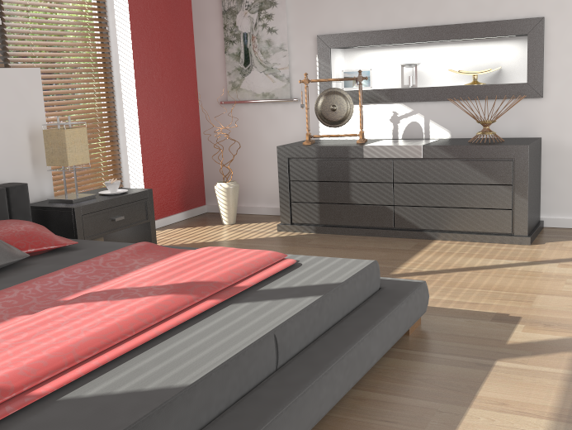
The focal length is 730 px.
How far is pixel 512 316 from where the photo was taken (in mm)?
3177

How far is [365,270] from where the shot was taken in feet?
9.48

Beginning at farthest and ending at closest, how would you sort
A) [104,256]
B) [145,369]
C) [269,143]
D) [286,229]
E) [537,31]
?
[269,143] > [286,229] > [537,31] > [104,256] > [145,369]

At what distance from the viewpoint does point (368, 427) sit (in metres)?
2.23

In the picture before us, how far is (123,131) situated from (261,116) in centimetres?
108

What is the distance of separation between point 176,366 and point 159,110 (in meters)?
3.85

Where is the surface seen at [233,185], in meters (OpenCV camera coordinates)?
(-0.40, -0.22, 5.49)

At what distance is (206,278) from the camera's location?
2.66m

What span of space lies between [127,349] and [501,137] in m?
3.60

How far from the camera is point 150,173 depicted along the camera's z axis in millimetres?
5500

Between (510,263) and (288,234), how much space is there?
1.63 meters

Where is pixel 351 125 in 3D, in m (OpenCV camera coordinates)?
(0.48, -0.67, 5.45)

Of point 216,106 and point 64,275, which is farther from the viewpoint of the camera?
point 216,106

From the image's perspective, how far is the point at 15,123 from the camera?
421 cm

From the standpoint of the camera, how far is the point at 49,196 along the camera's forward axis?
447 cm

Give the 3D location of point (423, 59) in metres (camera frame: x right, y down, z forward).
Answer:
(1.01, -1.13, 5.37)

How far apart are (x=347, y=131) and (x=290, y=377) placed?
139 inches

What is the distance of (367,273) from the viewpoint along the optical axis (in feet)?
9.54

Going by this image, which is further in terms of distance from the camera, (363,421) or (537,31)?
(537,31)

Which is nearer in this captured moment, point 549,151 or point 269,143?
point 549,151

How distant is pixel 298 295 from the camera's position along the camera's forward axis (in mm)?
2566

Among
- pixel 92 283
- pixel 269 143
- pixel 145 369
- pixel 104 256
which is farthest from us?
pixel 269 143

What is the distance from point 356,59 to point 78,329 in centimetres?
395
